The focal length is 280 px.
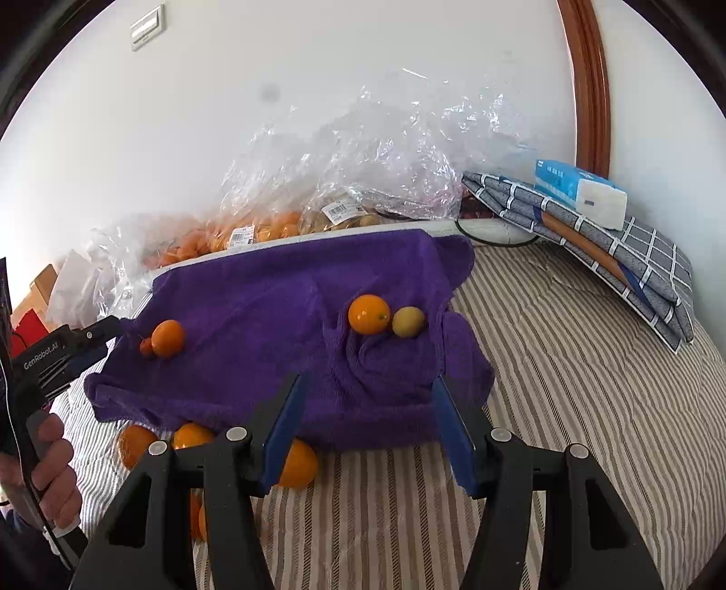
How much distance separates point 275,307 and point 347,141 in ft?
0.860

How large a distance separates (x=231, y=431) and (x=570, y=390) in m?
0.202

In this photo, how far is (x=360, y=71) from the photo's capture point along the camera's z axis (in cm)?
31.7

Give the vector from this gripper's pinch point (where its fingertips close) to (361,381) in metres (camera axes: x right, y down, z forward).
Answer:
(-0.006, 0.012, 0.052)

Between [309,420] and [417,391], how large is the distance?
0.228 ft

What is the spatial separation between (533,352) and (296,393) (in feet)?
0.576

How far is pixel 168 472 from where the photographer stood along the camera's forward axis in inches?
2.04

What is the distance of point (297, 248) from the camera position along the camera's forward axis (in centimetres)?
29.9

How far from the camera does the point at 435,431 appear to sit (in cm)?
13.5

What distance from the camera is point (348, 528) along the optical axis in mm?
116

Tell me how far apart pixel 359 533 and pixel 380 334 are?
0.455ft

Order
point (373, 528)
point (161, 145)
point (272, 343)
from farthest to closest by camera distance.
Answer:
point (161, 145)
point (272, 343)
point (373, 528)

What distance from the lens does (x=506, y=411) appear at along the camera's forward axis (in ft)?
0.509

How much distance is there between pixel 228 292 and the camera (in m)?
0.297

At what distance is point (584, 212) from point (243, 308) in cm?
40.9

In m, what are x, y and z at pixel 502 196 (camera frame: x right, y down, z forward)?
(0.154, -0.129, 0.277)

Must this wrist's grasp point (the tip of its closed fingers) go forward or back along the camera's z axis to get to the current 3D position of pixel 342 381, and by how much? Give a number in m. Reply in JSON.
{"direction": "forward", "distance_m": 0.054}

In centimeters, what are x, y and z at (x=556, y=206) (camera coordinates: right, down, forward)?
(18.9, -10.3, 22.1)

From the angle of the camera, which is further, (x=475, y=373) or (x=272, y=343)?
(x=272, y=343)

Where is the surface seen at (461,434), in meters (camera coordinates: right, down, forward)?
(0.027, 0.037, 0.073)

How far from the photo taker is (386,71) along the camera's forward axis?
243mm

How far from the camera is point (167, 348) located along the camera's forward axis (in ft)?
0.724

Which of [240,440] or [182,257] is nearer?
[240,440]

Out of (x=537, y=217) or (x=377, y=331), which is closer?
(x=377, y=331)

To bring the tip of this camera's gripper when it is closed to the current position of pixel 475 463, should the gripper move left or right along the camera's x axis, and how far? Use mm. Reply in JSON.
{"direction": "right", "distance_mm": 27}

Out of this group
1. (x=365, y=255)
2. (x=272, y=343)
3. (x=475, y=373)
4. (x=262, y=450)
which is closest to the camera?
(x=262, y=450)

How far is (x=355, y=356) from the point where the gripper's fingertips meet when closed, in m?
0.070
